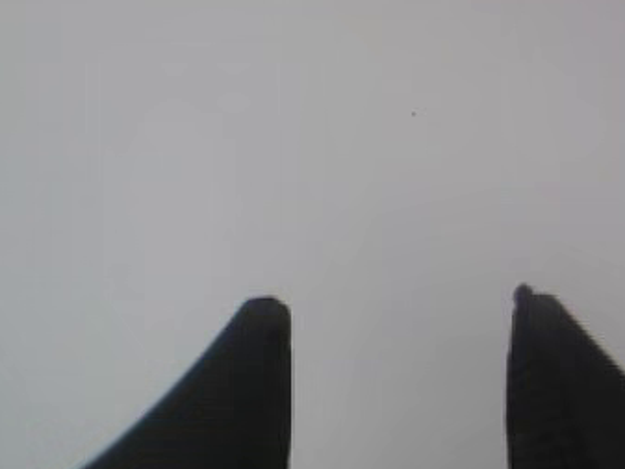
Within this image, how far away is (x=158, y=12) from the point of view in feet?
1.354

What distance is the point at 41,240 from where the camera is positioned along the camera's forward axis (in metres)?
0.388

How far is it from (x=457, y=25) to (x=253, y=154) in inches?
4.30

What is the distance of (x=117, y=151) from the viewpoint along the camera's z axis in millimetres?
396

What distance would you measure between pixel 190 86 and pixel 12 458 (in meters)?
0.162

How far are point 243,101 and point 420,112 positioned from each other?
0.253ft

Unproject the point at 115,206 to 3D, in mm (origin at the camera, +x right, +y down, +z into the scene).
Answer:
(-81, -12, 390)

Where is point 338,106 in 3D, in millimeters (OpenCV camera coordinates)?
(11, -56, 395)

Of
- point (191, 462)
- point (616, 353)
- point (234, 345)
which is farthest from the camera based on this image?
point (616, 353)

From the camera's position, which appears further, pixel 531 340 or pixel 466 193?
pixel 466 193

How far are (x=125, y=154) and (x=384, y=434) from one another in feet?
0.518

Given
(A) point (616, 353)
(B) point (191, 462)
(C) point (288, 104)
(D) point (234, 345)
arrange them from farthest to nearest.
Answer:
(C) point (288, 104), (A) point (616, 353), (D) point (234, 345), (B) point (191, 462)

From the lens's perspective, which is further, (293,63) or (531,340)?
(293,63)

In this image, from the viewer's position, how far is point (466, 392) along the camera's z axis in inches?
14.20

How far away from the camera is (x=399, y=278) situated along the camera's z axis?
373mm

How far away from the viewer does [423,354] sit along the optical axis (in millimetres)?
365

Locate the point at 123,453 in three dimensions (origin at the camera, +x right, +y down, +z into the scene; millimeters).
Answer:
(-17, 19, 86)

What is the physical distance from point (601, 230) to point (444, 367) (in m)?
0.087

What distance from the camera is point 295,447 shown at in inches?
14.19

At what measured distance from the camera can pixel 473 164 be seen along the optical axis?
0.384m

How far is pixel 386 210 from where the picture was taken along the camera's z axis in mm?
381

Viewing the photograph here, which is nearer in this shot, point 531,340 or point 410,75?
point 531,340

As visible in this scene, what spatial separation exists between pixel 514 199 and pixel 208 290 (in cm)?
13.1
